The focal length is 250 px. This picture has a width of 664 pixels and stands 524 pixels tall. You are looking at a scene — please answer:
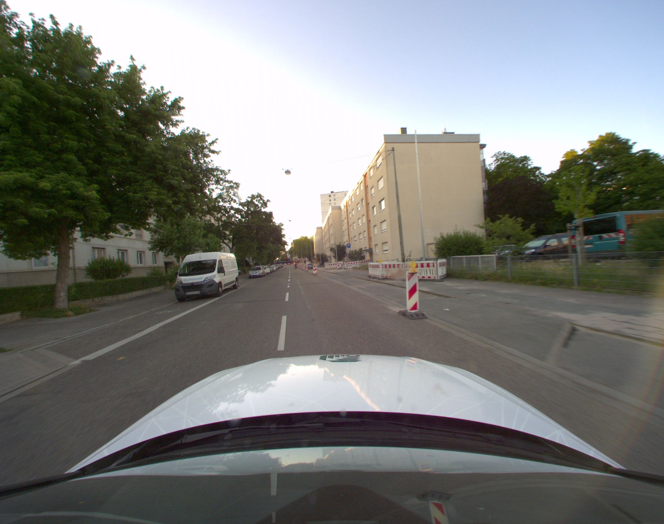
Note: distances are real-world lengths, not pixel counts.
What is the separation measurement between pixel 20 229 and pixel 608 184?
49.7 m

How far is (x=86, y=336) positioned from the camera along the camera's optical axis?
247 inches

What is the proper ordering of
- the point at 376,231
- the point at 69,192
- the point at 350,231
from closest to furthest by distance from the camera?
the point at 69,192 → the point at 376,231 → the point at 350,231

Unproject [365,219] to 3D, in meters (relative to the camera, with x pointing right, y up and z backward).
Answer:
(4.78, 6.81, -41.66)

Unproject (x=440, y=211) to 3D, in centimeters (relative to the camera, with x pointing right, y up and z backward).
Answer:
(1240, 576, -2971)

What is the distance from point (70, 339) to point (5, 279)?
71.2 feet

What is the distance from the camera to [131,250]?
2709 centimetres

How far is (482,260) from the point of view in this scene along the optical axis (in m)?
13.8

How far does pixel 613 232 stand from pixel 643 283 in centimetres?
488

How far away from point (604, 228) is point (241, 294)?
17129 millimetres

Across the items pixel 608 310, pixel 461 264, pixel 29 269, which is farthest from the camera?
pixel 29 269

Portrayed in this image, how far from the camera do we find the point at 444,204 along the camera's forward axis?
99.9 ft

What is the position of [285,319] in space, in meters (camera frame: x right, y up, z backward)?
(-1.43, -1.63, -6.97)

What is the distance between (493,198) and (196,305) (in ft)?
108

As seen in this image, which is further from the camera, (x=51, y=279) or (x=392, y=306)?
(x=51, y=279)

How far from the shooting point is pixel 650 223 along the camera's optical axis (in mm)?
7172

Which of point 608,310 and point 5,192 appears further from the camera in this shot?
point 5,192

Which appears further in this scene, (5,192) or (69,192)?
(69,192)

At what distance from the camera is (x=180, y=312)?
892 centimetres

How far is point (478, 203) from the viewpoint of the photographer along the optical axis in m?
31.0

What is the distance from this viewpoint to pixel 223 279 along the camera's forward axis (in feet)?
43.1

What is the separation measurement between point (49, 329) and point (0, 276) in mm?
18993

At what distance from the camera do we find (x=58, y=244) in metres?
10.3
